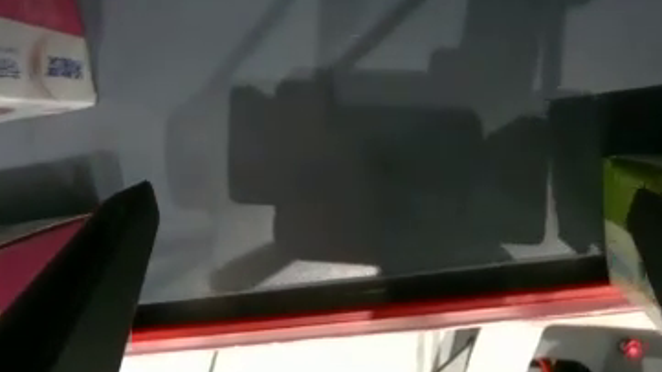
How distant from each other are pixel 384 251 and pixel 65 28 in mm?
115

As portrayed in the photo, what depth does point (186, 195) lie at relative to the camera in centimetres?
19.0

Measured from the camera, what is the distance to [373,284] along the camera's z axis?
0.618ft

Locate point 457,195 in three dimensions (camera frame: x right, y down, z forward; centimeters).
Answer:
(3.8, 0.3, 17.9)

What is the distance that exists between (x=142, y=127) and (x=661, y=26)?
0.501ft

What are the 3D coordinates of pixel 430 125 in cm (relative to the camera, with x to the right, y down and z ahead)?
(2.9, -1.7, 17.7)

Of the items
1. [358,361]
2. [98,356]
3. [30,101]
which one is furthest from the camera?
[358,361]

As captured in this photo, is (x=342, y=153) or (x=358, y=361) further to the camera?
(x=358, y=361)

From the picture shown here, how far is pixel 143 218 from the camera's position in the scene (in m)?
0.128

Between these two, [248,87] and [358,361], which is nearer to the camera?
[248,87]

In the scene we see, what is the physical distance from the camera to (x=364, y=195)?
0.601 feet

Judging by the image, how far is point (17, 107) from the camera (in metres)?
0.169

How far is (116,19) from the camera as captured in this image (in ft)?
0.620

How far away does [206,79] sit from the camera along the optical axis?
18.6 centimetres

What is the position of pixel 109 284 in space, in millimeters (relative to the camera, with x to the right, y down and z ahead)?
(-39, 18, 106)

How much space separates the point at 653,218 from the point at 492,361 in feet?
2.700

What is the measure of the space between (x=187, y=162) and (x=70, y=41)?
0.159 ft

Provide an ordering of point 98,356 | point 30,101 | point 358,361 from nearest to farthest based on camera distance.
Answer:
1. point 98,356
2. point 30,101
3. point 358,361

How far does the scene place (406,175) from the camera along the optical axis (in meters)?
0.180

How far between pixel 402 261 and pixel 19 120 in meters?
0.130

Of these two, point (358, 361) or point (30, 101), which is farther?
point (358, 361)

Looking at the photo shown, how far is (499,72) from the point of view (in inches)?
6.77

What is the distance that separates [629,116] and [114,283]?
5.59 inches
